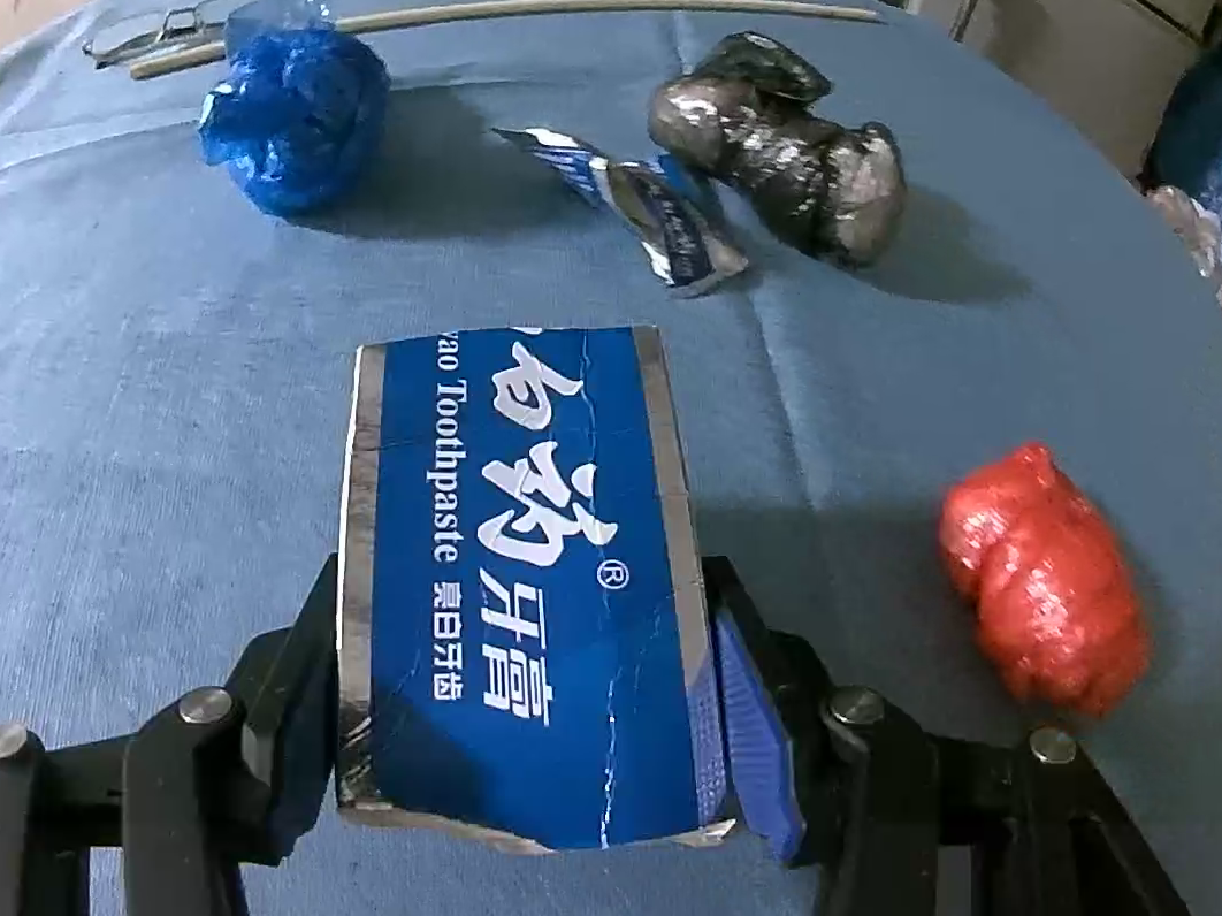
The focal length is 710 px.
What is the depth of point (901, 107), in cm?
37.6
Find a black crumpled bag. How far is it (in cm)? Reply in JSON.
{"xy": [801, 153], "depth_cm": 24.0}
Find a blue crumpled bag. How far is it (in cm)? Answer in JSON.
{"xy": [295, 119], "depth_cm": 21.7}
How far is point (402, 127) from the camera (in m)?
0.29
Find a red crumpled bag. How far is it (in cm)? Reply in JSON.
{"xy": [1043, 590], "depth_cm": 13.8}
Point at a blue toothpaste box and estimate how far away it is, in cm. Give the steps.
Pixel: (519, 579)
Edge pixels: (340, 596), (702, 583)
Span in pixels = sqrt((702 - 340)^2 + (596 - 583)^2) = 362 px
Real span ≈ 5.4 cm
Distance = focal length * real span / span in pixels = 710 * 5.4 / 362 = 10.6 cm
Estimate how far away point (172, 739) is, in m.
0.07
